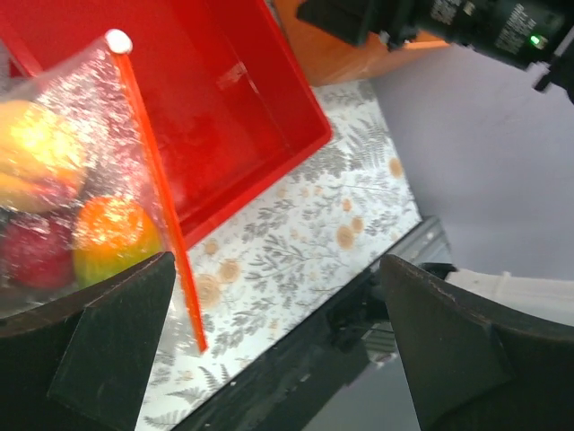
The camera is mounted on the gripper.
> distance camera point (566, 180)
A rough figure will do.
roughly 22 inches
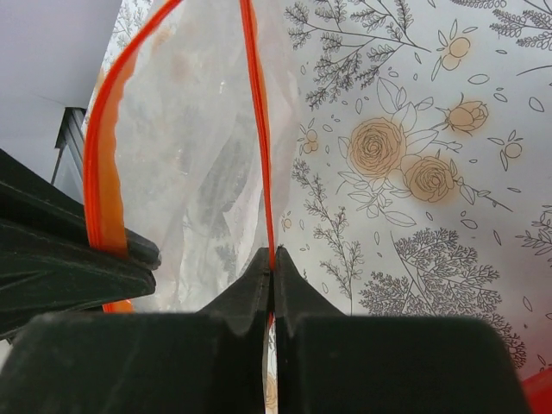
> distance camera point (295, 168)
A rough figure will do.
roughly 10 inches
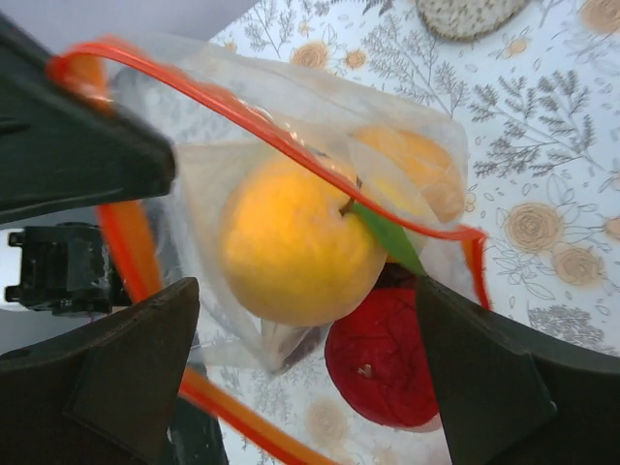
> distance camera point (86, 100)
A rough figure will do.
roughly 4 inches
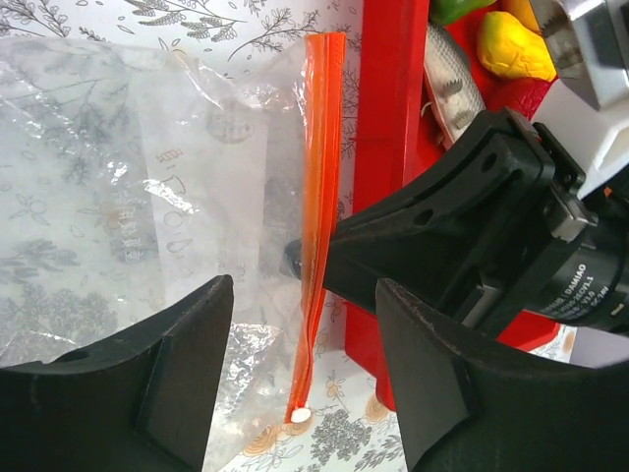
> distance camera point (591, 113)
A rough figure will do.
roughly 5 inches
